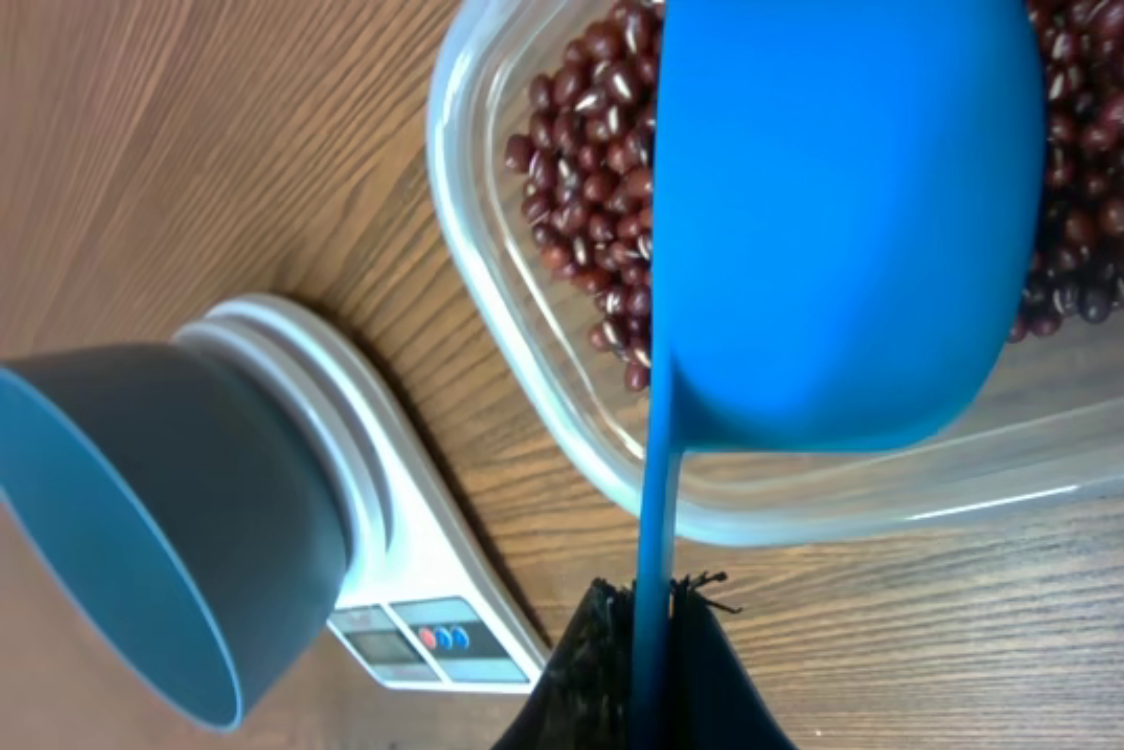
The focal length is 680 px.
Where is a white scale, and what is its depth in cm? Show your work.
Pixel: (430, 625)
Endpoints: (234, 300), (469, 690)
Apparent span = sqrt((469 - 234)^2 + (690 - 300)^2) = 455 px
Real span ≈ 21.6 cm
Distance = focal length * real span / apparent span = 680 * 21.6 / 455 = 32.3 cm
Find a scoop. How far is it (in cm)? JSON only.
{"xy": [852, 112], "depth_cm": 9.0}
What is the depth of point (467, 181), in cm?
13.5
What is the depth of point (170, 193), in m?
0.329
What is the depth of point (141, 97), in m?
0.308
